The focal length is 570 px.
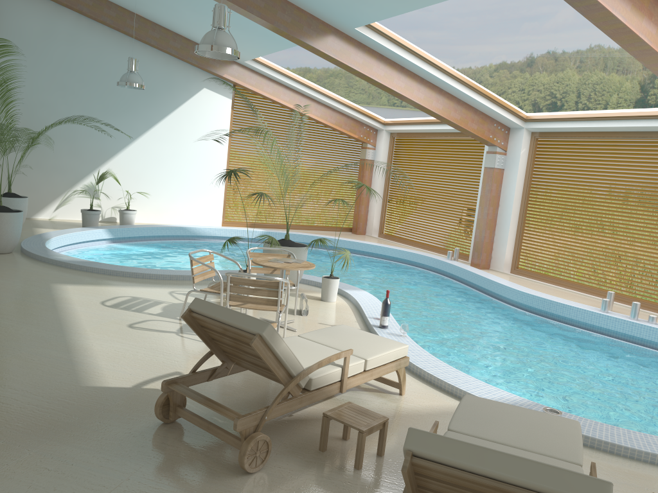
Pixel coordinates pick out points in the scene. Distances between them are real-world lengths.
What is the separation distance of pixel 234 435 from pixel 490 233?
9857 millimetres

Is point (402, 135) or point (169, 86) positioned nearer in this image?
point (169, 86)

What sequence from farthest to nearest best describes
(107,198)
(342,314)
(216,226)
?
(216,226) → (107,198) → (342,314)

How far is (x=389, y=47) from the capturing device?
983 centimetres

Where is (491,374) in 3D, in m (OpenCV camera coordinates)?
(1.80, 1.41, 6.29)

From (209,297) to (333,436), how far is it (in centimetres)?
384

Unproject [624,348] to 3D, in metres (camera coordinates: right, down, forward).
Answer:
(4.17, 1.44, 8.03)

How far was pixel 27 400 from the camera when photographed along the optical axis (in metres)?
3.90

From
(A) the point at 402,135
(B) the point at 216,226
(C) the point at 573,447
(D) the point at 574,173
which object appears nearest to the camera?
(C) the point at 573,447

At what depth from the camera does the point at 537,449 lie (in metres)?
3.03

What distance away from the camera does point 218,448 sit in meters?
3.54

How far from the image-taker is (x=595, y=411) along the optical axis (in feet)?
18.1

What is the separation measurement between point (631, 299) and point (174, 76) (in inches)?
430

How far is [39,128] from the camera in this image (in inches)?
489

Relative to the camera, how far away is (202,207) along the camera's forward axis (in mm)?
14509

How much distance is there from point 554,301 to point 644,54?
13.9ft

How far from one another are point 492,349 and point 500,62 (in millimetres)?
14887

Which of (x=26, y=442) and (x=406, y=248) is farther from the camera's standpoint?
(x=406, y=248)

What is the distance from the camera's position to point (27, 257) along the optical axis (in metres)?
8.58

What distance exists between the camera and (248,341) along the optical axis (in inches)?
135

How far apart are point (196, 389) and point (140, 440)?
867 millimetres

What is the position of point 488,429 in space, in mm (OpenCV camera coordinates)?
(897, 1027, 3202)

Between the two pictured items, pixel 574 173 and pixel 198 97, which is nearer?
pixel 574 173
